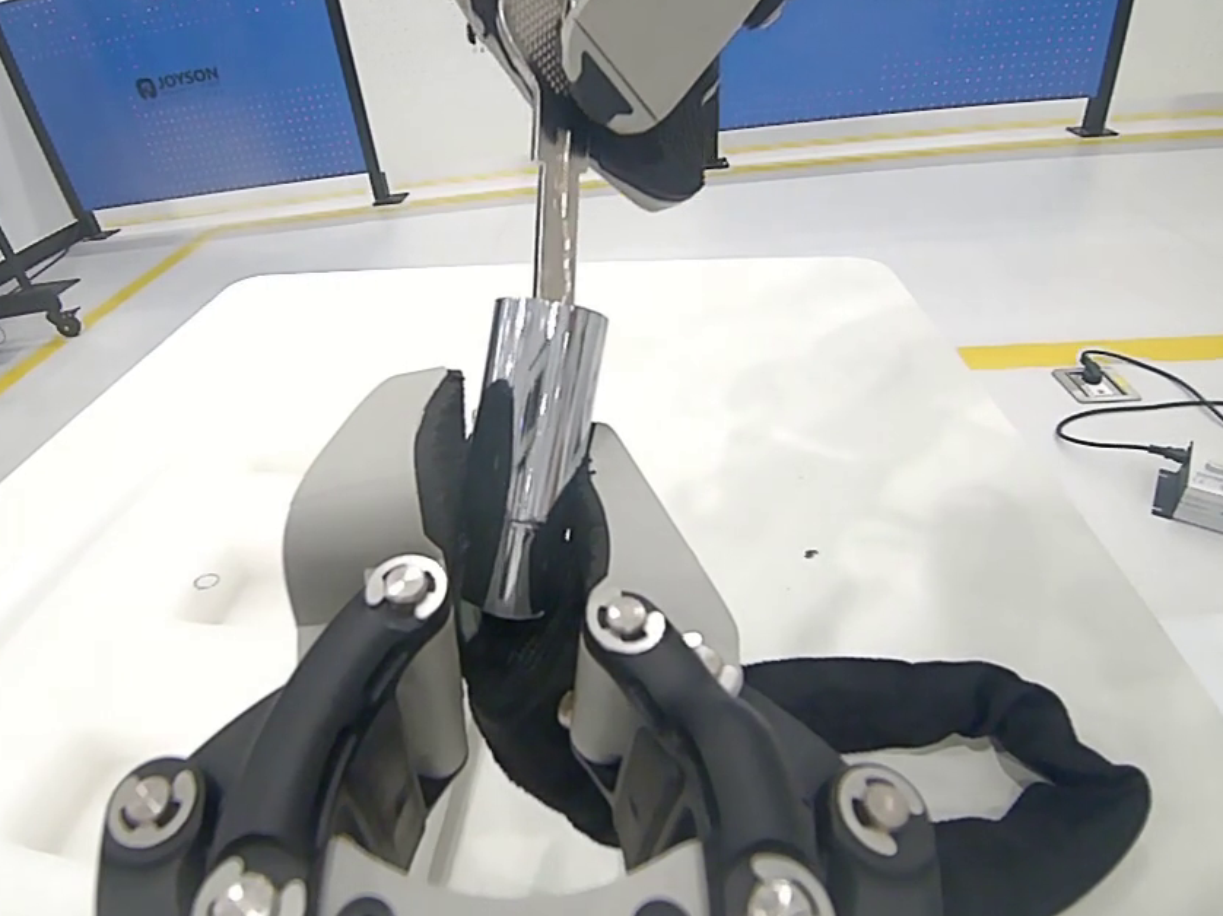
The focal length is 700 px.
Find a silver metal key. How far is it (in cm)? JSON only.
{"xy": [558, 210], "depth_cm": 11.9}
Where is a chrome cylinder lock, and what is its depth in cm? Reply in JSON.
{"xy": [534, 431], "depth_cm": 11.3}
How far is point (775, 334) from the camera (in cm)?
49.1
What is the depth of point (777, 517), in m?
0.340
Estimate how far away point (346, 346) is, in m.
0.537
